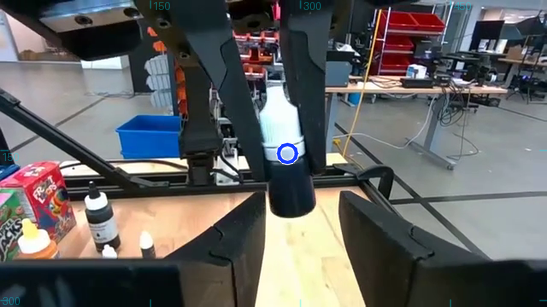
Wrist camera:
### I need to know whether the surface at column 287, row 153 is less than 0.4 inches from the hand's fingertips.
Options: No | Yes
No

